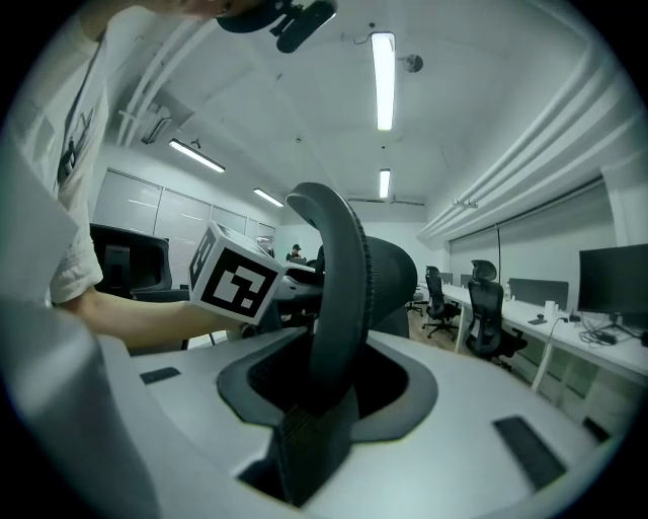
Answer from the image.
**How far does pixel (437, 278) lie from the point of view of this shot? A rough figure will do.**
2.0 metres

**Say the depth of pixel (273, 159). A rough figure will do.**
3.0 metres

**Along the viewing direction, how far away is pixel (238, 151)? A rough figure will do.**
2.6 metres

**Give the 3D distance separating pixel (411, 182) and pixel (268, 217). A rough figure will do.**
4.2 metres

